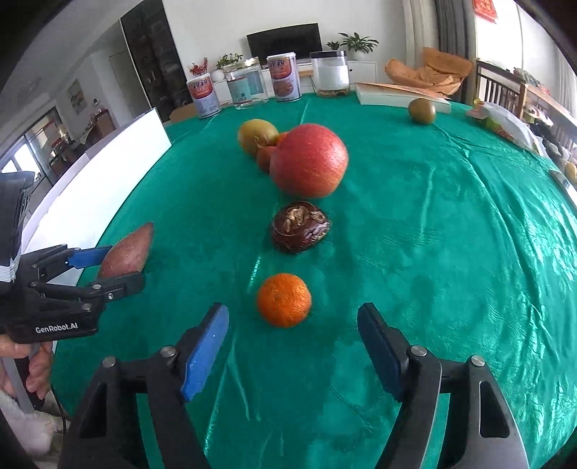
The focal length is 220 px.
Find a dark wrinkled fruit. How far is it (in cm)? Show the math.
Location: (299, 227)
Edge pixels: (272, 240), (323, 213)
Apparent span = √((323 − 272)² + (240 − 213)²) = 58 px
Real span ≈ 4.3 cm
Distance = focal length × real span / apparent span = 220 × 4.3 / 58 = 16.3 cm
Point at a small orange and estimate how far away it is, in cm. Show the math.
Location: (284, 299)
Edge pixels: (269, 277), (297, 324)
Apparent span = √((297 − 269)² + (324 − 277)²) = 55 px
Real span ≈ 3.2 cm
Distance = focal length × real span / apparent span = 220 × 3.2 / 55 = 12.8 cm
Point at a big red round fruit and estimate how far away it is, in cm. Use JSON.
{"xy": [308, 161], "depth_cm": 15.8}
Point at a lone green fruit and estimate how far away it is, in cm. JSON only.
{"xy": [421, 111], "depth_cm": 26.3}
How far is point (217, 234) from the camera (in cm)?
19.6
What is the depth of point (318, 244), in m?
0.17
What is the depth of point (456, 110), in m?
0.34
